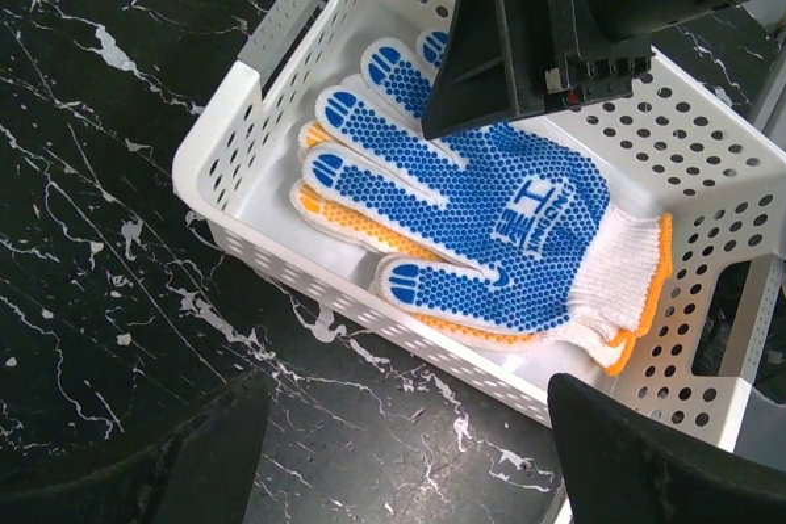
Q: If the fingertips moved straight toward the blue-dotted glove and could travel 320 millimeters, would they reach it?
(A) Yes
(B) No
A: (A)
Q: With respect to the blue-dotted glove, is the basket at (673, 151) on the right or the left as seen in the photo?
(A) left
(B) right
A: (B)
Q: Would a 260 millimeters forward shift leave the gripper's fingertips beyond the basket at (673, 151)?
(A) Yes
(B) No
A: (A)
